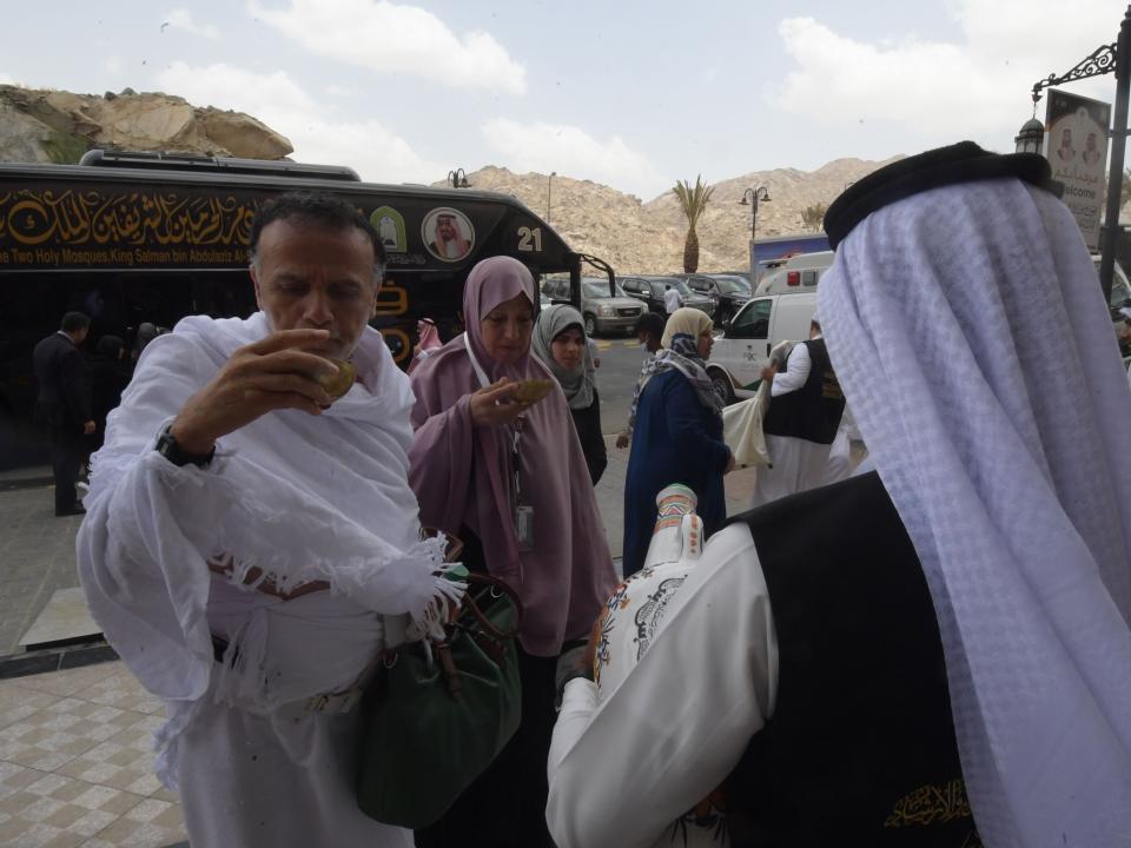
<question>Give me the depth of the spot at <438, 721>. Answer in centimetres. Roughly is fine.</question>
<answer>117 centimetres.</answer>
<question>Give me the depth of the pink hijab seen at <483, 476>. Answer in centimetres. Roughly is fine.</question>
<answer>169 centimetres.</answer>
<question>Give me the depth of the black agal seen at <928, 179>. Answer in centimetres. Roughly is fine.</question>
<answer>89 centimetres.</answer>
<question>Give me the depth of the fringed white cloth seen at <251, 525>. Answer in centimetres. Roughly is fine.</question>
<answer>104 centimetres.</answer>
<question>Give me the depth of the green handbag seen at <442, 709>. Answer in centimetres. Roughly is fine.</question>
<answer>118 centimetres.</answer>
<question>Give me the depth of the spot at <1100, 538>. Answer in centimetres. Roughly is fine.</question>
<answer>87 centimetres.</answer>
